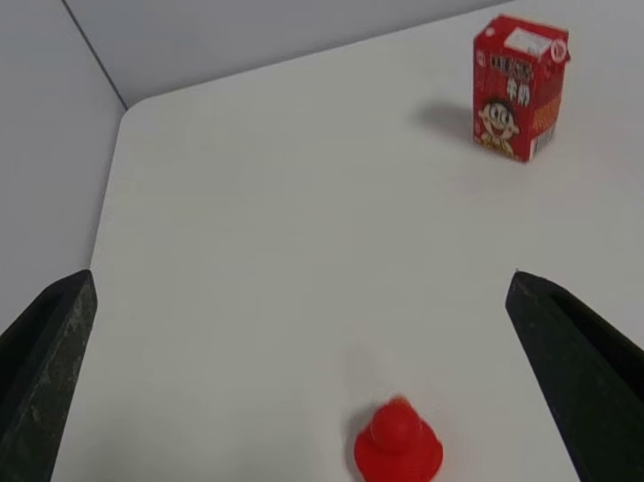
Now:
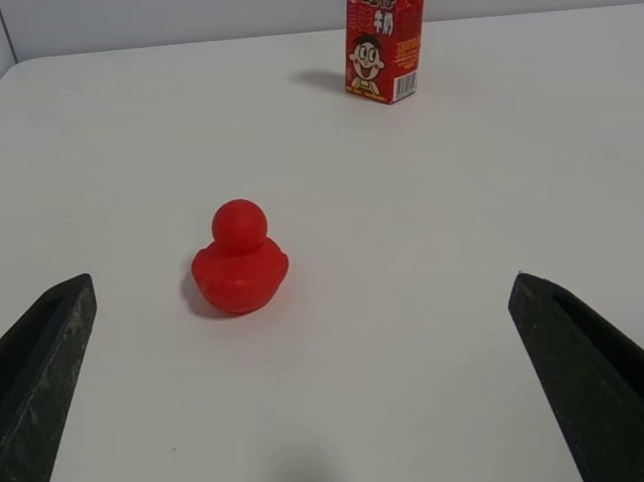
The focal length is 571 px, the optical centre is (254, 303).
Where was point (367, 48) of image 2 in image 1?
[499, 109]
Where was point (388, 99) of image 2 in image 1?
[523, 158]
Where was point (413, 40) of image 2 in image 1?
[552, 102]
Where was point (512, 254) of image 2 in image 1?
out of view
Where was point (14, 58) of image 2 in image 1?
[122, 104]
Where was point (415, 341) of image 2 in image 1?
out of view
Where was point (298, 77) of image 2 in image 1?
[419, 116]
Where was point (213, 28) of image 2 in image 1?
[316, 37]
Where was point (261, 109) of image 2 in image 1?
[385, 176]
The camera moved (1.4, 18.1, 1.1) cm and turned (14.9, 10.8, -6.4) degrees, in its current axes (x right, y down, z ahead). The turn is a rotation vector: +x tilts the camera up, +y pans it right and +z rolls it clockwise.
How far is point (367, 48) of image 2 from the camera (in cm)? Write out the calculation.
Same point in image 1: (499, 109)
Lens distortion: small
With the camera's turn undone = (499, 109) rotated by (-14.9, -10.8, 6.4) degrees = (382, 291)
Shift in y = 291 - 48 = 243 px
Pixels from centre = 291 - 303 = -12 px
Depth = (focal length * move down - pixels from centre * move ahead) / shift = (571 * 18.1 - (-12) * 1.1) / 243 = (10335.1 - (-13.2)) / 243 = 10348.3 / 243 = 42.6 cm
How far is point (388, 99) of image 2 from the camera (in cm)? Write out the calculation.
Same point in image 1: (523, 158)
Lens distortion: small
With the camera's turn undone = (523, 158) rotated by (-14.9, -10.8, 6.4) degrees = (401, 336)
Shift in y = 336 - 99 = 237 px
Pixels from centre = 336 - 303 = 33 px
Depth = (focal length * move down - pixels from centre * move ahead) / shift = (571 * 18.1 - 33 * 1.1) / 237 = (10335.1 - 36.3) / 237 = 10298.8 / 237 = 43.5 cm
